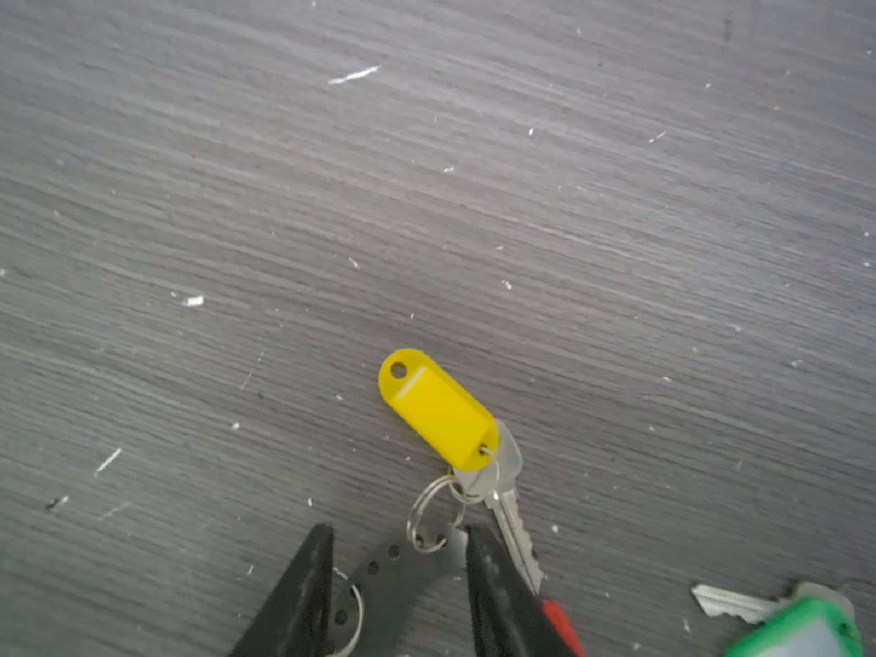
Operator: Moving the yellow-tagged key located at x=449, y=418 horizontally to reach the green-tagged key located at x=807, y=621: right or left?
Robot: right
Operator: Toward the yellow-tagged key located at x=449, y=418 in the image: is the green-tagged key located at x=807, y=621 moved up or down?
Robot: up
